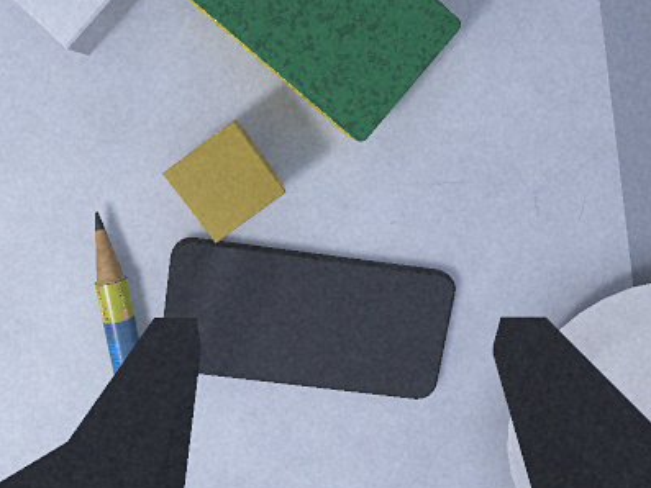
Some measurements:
- what is distance of the phone @ [312, 316] to the camera
[millimetres]
= 325
- How far away from the viewer does the spot at pixel [376, 10] sit in millimetres?
= 272
- What is the true 3D distance from the sponge @ [318, 2] to the spot at pixel [356, 290] in millimetres?
= 144
- Along the viewing direction, how far away is the spot at pixel [91, 213] in millimetres?
= 309
